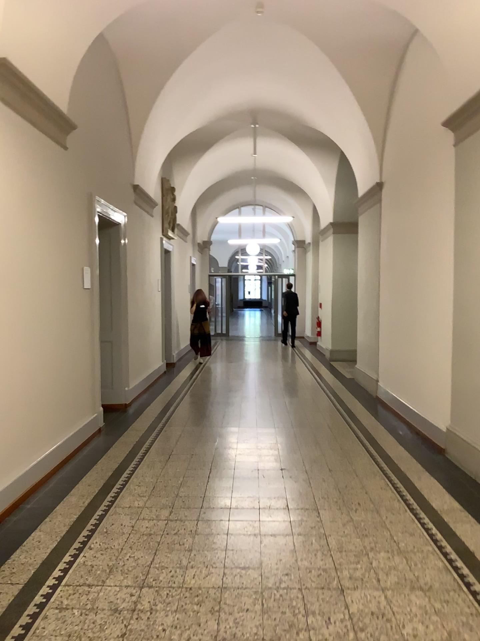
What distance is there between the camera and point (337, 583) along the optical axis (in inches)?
107

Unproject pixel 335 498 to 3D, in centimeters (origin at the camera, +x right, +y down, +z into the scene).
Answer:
(67, 129, 384)

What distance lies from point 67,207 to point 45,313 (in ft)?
3.71

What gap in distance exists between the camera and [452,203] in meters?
4.64

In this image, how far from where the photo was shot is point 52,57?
4.43 meters

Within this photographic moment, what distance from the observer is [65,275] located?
479 cm

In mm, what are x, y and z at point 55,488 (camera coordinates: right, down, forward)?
(-1380, 1256, 3965)

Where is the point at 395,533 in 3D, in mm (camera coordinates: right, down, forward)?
(944, 1314, 3277)

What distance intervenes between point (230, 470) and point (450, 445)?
1993mm

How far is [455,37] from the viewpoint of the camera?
457 cm

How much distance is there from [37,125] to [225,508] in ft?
10.4

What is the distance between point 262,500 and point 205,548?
0.79 meters

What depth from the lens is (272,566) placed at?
2891 millimetres

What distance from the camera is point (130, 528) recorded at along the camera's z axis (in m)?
3.34

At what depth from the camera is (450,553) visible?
3027 millimetres

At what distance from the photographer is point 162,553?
9.92 ft
